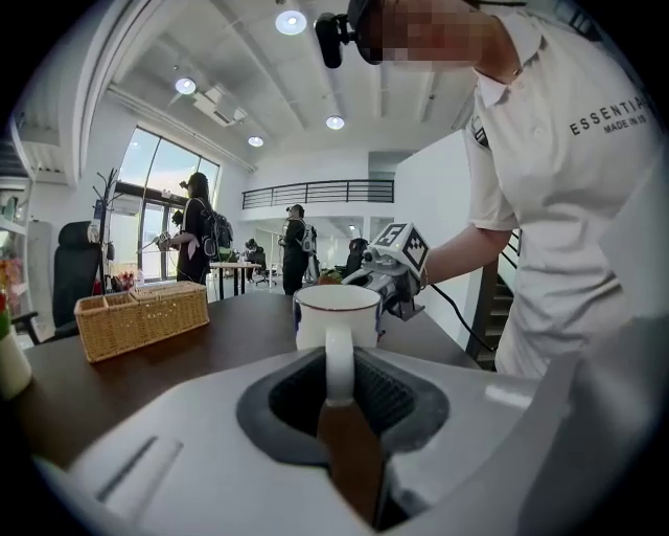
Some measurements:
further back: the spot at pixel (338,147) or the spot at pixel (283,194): The spot at pixel (283,194)
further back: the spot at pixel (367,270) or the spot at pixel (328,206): The spot at pixel (328,206)
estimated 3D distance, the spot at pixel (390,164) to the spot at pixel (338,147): 2.0 m
